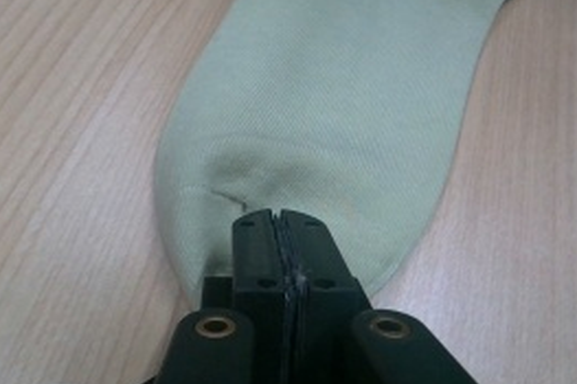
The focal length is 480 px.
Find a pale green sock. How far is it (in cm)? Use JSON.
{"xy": [312, 130], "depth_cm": 12.6}
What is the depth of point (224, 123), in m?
0.115
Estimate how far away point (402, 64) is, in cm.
14.6
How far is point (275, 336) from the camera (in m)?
0.076
